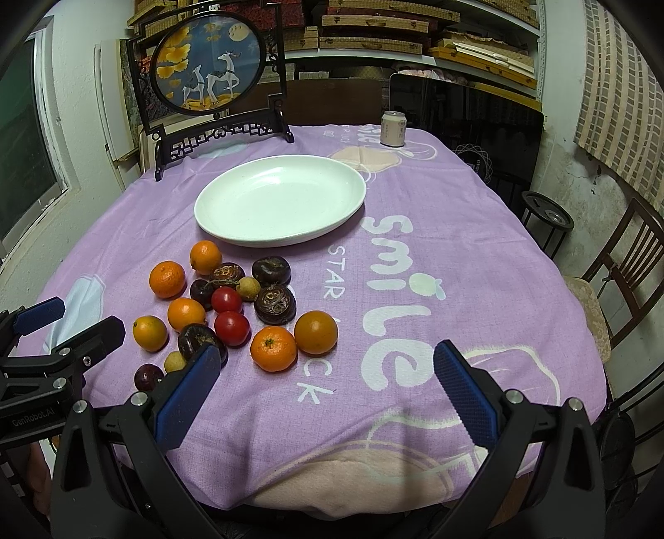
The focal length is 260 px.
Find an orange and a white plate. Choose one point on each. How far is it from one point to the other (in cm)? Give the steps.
Orange: pixel (273, 348), depth: about 18.8 cm
White plate: pixel (277, 201), depth: about 38.0 cm
Offset in the image plane: about 17.2 cm
Depth offset = 38.0 - 18.8 = 19.2 cm
Total distance = sqrt(offset in the image plane^2 + depth offset^2) = sqrt(17.2^2 + 19.2^2) = 25.8 cm
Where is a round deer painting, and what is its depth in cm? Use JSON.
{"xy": [229, 64], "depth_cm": 45.6}
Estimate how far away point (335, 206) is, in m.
0.36
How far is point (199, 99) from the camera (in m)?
0.49
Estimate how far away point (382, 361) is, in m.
0.20
